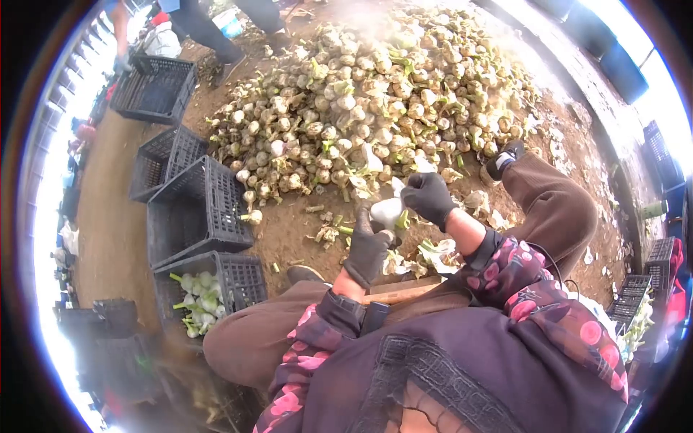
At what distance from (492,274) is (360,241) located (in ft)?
0.722

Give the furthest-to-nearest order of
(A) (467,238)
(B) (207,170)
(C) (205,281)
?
(C) (205,281) → (B) (207,170) → (A) (467,238)

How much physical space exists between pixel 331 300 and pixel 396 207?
0.618ft

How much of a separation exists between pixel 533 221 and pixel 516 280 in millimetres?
178

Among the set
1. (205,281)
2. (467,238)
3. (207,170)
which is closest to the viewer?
(467,238)

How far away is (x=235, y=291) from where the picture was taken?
54.7cm

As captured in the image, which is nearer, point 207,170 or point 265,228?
point 207,170

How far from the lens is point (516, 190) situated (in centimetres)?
49.7

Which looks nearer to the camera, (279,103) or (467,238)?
(467,238)

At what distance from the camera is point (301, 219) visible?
29.73 inches

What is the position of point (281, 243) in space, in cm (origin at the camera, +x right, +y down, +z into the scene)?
(-28.5, 7.1, 74.8)

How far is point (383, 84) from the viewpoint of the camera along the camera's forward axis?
0.585m

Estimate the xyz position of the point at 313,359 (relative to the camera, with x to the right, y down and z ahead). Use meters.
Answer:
(-0.072, 0.199, 0.276)

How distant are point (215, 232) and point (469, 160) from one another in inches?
33.80

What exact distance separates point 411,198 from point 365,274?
0.474 feet

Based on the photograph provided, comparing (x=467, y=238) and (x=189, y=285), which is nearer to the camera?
(x=467, y=238)

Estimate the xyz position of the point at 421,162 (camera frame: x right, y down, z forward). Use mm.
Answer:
(181, -189, 650)

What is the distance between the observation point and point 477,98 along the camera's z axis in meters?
0.602

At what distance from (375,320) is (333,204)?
480mm

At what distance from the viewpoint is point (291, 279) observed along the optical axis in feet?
2.288

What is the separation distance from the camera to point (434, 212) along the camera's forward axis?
0.356 m

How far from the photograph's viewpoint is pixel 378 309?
33.7 centimetres

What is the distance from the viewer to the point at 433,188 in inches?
14.01
